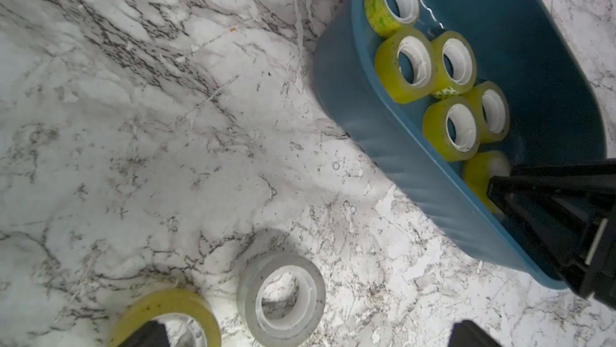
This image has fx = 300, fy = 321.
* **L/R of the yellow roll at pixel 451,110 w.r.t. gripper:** right
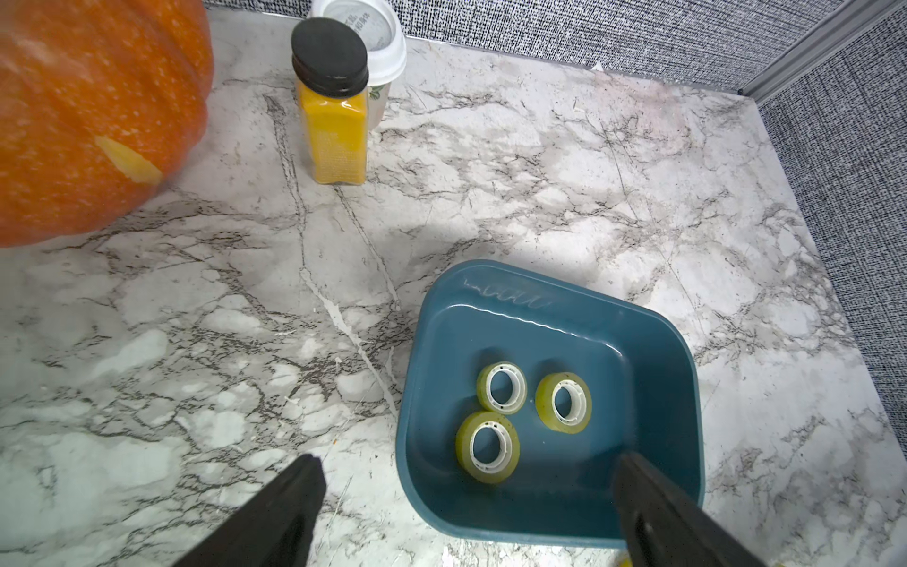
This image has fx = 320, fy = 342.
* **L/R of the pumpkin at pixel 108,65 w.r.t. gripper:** left
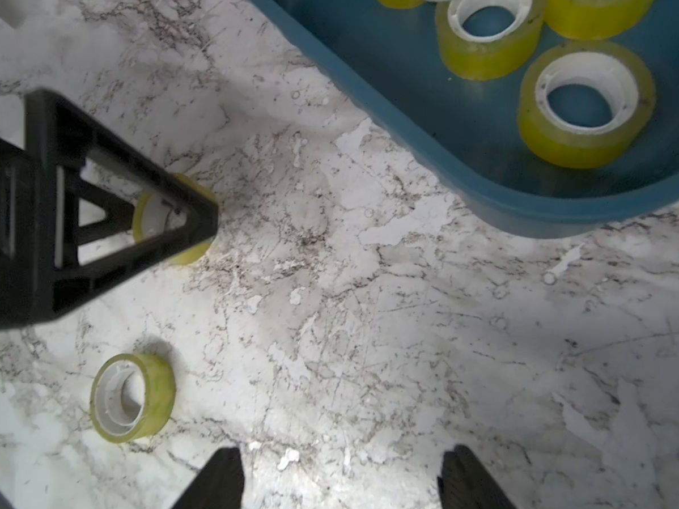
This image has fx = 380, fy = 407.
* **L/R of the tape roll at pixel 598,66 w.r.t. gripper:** right
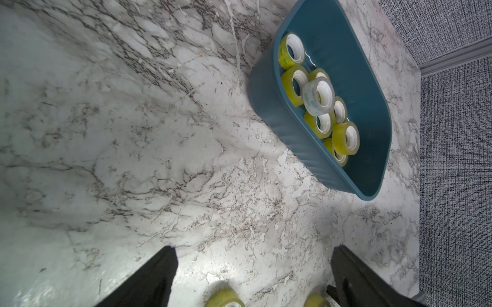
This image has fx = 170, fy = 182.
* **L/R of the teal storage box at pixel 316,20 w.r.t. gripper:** right
